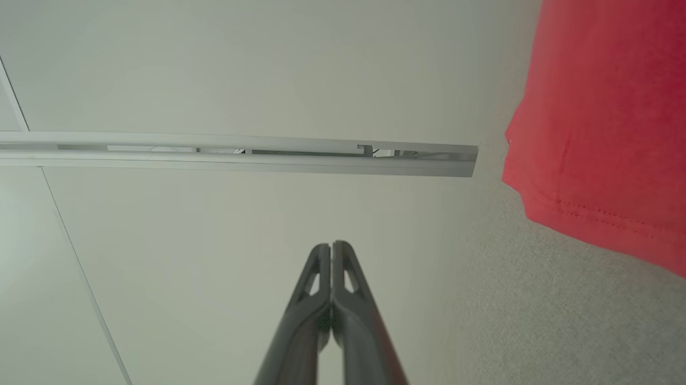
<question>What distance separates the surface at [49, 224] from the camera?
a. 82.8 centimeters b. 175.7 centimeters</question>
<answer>a</answer>
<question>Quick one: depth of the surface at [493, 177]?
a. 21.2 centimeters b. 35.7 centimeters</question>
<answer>b</answer>
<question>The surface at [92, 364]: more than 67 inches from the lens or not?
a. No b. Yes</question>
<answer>a</answer>
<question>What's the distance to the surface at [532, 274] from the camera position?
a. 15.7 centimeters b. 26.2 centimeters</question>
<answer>b</answer>
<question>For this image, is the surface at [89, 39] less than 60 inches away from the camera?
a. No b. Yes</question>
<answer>b</answer>
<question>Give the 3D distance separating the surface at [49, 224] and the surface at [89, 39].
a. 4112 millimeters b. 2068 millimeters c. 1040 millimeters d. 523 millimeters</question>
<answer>d</answer>
